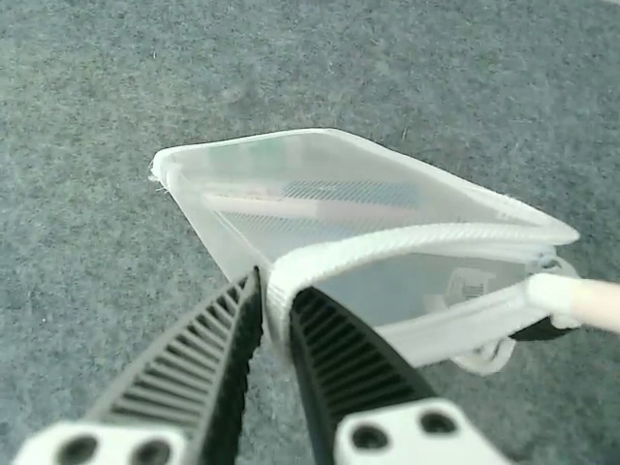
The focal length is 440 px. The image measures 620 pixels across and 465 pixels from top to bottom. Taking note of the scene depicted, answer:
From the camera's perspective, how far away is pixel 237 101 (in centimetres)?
30.9

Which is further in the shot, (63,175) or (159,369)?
(63,175)

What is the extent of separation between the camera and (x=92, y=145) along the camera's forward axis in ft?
0.95

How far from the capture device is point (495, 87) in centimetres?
33.4

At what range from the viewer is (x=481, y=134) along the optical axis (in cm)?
32.2

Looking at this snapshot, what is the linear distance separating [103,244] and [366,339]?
8.95 inches

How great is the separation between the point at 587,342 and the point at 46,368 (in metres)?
0.34

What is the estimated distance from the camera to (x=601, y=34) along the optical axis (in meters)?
0.36

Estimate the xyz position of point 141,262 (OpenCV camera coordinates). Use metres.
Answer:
(-0.106, 0.016, 0.275)

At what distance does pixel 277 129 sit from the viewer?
30.5 cm

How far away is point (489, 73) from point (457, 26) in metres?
0.05

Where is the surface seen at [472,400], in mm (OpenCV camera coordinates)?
(102, 102, 274)

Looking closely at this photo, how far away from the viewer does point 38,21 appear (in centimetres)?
30.8

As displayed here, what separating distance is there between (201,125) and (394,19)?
17.3cm

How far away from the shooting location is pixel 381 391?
8.6 cm

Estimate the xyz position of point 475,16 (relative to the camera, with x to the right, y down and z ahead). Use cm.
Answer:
(13.3, -17.7, 35.2)

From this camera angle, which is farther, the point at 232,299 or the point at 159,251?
the point at 159,251

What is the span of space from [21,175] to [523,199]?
339 millimetres

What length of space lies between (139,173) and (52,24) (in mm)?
131

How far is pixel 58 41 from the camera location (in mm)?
306

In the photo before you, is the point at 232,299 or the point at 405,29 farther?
the point at 405,29
